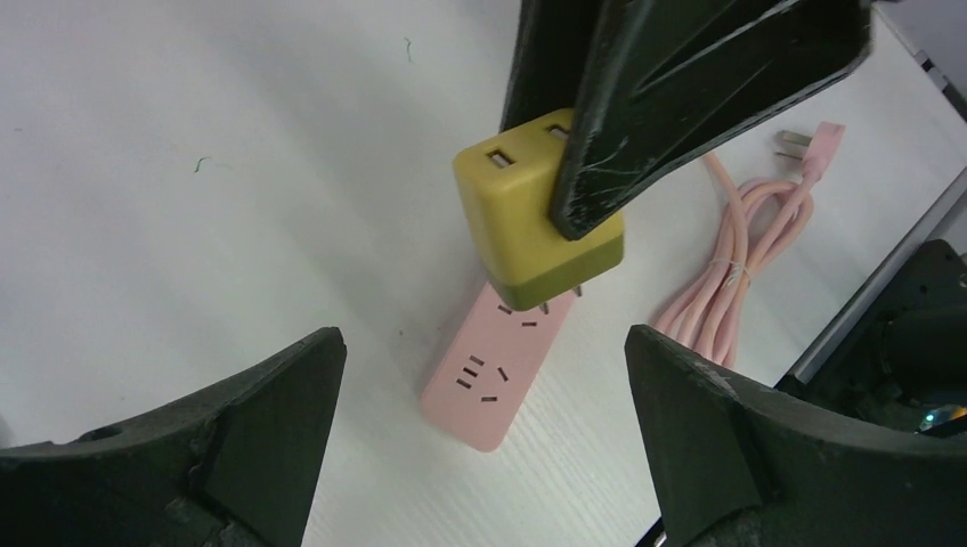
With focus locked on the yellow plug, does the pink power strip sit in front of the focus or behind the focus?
behind the focus
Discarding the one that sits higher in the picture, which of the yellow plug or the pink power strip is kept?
the pink power strip
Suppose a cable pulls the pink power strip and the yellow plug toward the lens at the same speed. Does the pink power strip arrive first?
no
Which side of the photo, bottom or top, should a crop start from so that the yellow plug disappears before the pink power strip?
top
